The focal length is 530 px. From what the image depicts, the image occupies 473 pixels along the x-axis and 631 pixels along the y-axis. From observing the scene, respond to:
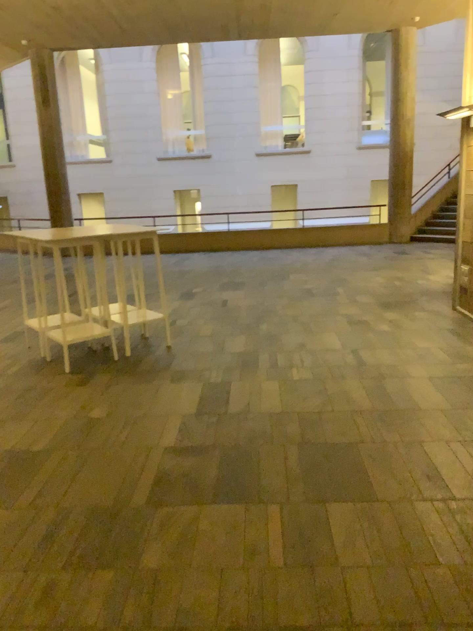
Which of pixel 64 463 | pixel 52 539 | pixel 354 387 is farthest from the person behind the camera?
pixel 354 387

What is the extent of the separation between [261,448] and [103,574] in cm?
122

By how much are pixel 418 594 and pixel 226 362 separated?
9.40ft

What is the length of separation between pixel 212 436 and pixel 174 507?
0.76 meters

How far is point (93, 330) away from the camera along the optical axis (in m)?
4.86

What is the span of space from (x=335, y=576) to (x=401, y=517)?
1.69 ft

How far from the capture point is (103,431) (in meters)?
3.45

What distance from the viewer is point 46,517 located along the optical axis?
101 inches

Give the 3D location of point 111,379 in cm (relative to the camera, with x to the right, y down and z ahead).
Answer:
(-104, 59, 439)

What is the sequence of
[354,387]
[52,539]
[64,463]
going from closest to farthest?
[52,539]
[64,463]
[354,387]

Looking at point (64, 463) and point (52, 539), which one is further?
point (64, 463)

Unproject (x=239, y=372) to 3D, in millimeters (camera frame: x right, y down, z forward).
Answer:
(30, 536, 4438)

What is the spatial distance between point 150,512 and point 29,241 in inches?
108

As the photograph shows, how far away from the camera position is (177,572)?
2168 millimetres

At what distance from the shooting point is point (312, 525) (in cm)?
242

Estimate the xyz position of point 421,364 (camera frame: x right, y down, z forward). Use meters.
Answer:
(1.55, 0.47, 4.39)

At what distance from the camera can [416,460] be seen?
2.92 metres

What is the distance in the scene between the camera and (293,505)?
8.45 ft

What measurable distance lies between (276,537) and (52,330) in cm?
326

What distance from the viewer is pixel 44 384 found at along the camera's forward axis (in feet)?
14.3

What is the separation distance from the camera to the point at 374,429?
10.9 ft
